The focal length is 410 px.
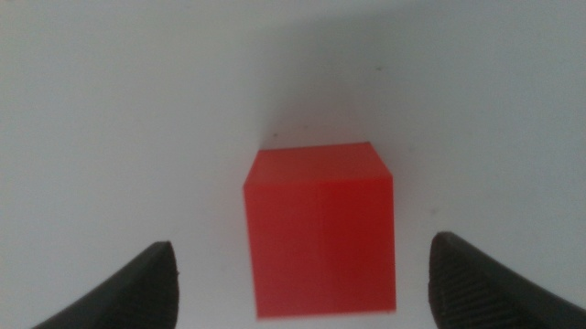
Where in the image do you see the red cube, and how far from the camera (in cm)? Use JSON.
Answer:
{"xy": [319, 231], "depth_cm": 13.9}

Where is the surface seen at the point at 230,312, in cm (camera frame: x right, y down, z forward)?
(-3.2, 7.0, 19.9)

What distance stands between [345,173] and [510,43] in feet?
0.289

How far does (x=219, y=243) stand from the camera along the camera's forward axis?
0.622ft

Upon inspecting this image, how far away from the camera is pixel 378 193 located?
0.446 ft

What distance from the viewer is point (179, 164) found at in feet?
0.592

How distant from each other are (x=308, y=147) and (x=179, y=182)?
0.192 feet

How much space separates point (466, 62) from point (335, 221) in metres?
0.087

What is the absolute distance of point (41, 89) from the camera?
0.569ft

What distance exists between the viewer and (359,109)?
6.82 inches

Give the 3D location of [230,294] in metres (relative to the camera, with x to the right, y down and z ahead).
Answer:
(-0.032, 0.061, 0.196)

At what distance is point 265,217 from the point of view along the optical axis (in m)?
0.139

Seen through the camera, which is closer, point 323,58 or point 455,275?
point 455,275

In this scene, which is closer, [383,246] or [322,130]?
[383,246]

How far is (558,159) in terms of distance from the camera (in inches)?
6.93

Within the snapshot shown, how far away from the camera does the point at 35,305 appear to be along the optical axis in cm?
19.9

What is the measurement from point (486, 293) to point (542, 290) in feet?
0.035

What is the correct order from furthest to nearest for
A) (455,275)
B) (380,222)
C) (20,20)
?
(20,20) > (380,222) > (455,275)
